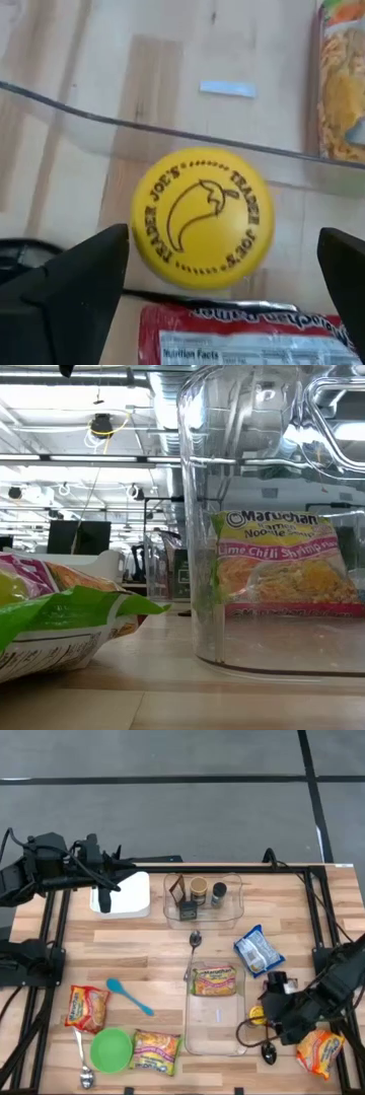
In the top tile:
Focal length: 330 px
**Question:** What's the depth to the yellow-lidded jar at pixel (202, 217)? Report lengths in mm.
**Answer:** 107 millimeters

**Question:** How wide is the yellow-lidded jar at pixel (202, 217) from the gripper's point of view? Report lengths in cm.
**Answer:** 4.7 centimeters

